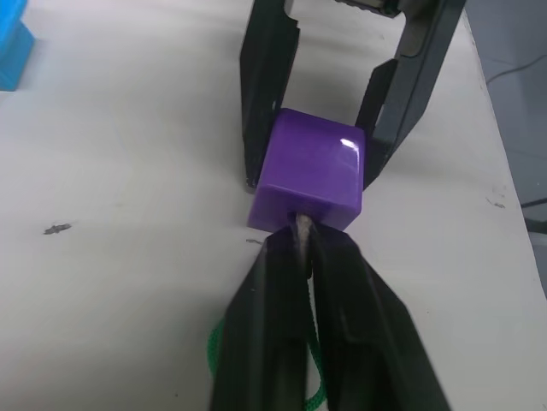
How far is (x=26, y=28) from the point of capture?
0.436 feet

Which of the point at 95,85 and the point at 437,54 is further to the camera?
the point at 95,85

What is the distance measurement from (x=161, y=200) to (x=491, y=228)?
123mm

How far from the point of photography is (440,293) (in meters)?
0.112

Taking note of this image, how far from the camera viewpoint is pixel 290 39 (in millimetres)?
99

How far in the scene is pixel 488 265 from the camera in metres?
0.119

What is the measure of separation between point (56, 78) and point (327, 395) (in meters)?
0.148

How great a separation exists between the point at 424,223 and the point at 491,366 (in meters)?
0.049

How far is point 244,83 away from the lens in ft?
0.338

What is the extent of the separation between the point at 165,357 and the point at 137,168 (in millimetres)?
63

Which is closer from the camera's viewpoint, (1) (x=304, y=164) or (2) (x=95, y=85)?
(1) (x=304, y=164)

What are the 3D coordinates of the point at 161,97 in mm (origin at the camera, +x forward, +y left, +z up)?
(134, 45, 42)

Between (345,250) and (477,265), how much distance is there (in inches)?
2.81

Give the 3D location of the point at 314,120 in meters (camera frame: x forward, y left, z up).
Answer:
(0.102, -0.012, 0.025)

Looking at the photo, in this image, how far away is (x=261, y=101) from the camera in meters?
0.101

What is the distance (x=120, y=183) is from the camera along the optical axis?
4.50 inches

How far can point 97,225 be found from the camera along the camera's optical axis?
10.7 cm

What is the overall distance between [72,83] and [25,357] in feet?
0.330

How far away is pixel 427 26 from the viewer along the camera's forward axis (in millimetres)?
95

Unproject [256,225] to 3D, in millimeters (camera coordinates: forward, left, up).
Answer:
(109, 6, -7)
